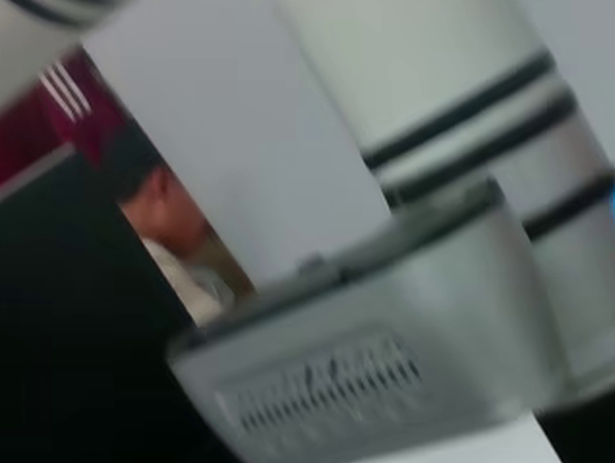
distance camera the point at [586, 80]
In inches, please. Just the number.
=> 30.5
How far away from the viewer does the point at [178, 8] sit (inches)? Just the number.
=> 30.3
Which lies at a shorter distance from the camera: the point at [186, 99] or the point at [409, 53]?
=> point at [409, 53]
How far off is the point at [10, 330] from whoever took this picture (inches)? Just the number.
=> 28.7
